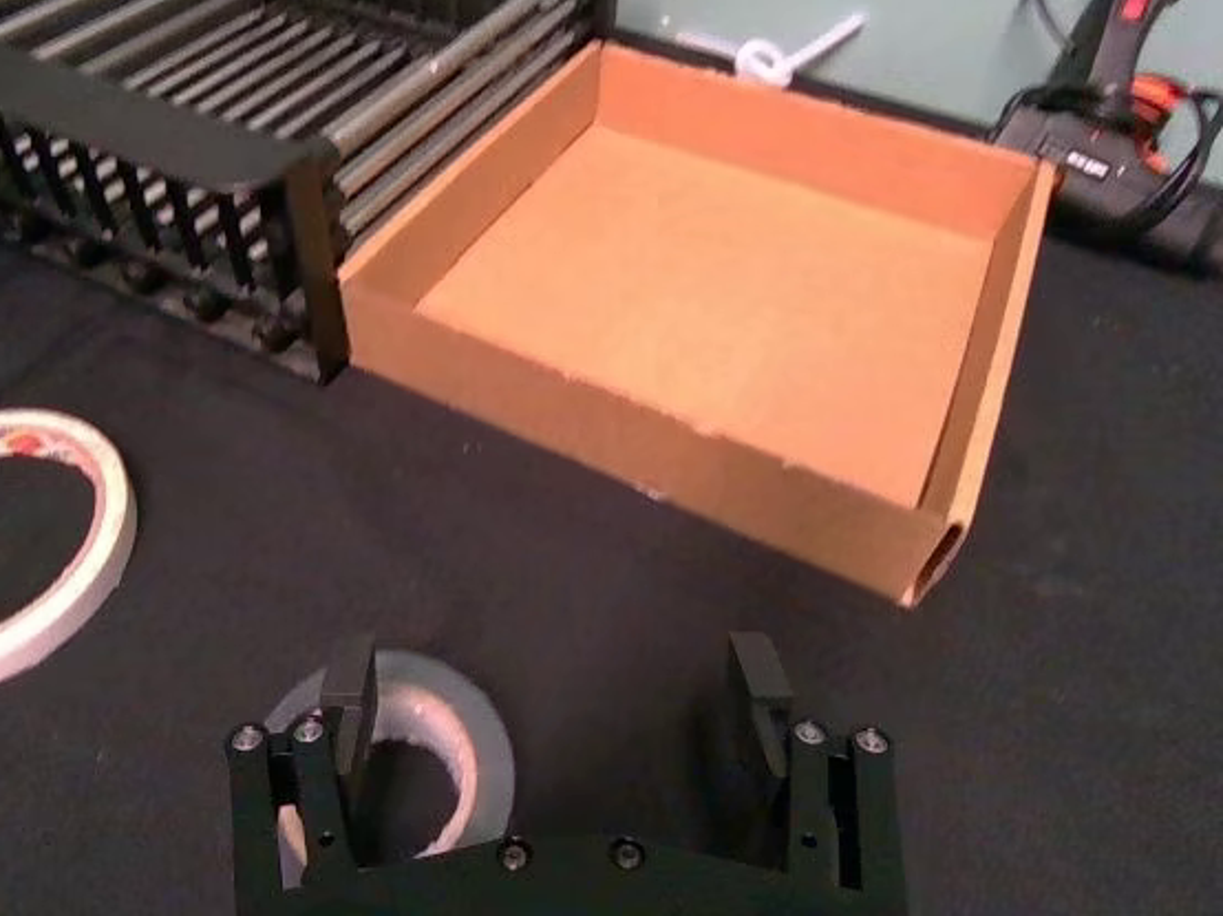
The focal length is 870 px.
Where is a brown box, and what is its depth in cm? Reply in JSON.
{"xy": [740, 296], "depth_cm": 33.8}
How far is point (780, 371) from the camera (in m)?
0.31
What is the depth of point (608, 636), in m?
0.24
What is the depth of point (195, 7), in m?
0.45
